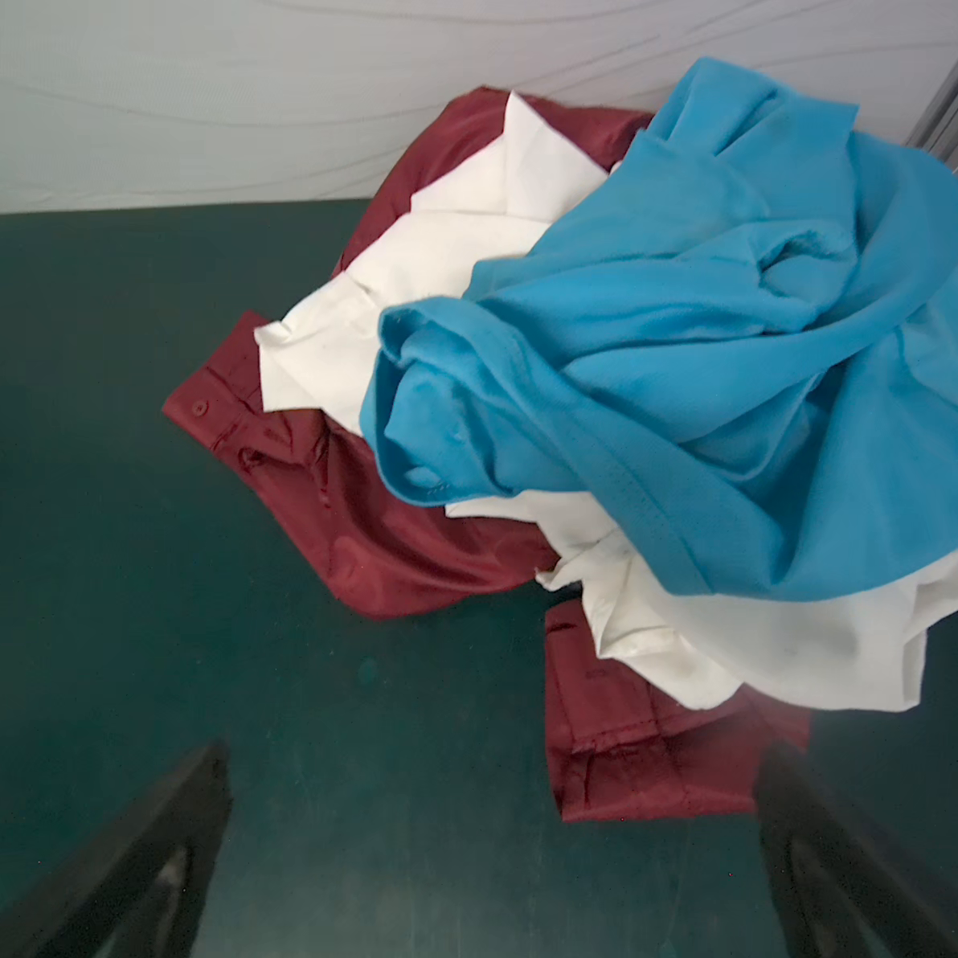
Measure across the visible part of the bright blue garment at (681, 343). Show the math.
Physical size ≈ 20.6 cm
Endpoints: (574, 209), (874, 586)
Apparent size = √((874 − 574)² + (586 − 209)²) = 482 px
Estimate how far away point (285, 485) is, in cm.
37.7
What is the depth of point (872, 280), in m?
0.212
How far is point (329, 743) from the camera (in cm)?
32.8
